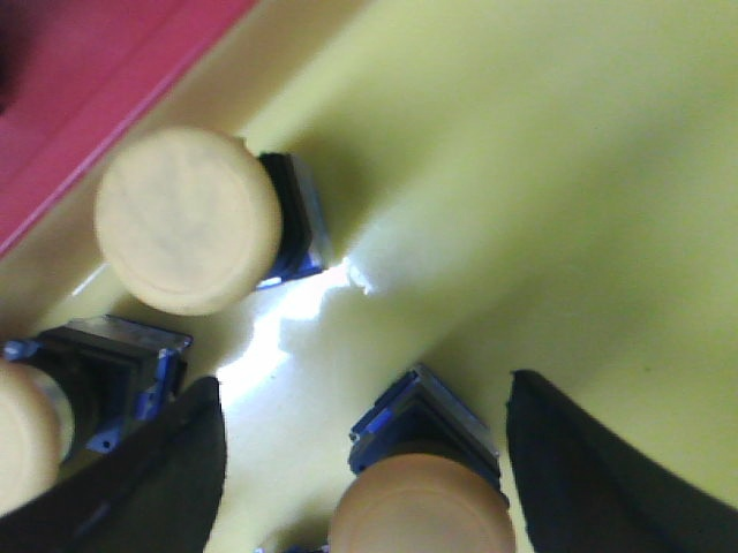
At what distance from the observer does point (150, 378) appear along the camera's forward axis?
0.554ft

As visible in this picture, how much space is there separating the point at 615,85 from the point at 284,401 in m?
0.147

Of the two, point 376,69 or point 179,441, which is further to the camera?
point 376,69

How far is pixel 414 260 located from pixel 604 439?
10.6cm

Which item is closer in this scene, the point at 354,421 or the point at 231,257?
the point at 231,257

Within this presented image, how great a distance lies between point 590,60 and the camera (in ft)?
0.581

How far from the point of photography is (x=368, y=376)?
0.626 feet

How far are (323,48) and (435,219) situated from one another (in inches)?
2.61

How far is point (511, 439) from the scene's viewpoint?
11.5cm

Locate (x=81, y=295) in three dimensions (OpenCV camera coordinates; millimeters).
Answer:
(-99, 11, 200)

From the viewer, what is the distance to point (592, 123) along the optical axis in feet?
0.584

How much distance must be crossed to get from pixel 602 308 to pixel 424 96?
0.088 metres

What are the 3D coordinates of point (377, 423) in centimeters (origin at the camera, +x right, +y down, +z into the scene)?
(0.4, 4.5, 16.1)

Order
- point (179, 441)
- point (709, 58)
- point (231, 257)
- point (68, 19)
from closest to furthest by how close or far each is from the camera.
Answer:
point (179, 441), point (231, 257), point (709, 58), point (68, 19)

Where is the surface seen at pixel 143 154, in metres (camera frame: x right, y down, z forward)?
(-0.045, -0.022, 0.117)

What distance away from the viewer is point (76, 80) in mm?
195

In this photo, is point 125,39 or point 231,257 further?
point 125,39

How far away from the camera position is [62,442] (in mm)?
128

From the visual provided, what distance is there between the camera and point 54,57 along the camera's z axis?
0.196 meters

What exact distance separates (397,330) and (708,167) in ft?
0.355

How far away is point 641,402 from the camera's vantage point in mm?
181

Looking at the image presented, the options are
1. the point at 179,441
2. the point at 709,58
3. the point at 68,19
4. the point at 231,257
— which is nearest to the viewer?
the point at 179,441

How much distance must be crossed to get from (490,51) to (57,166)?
5.36 inches
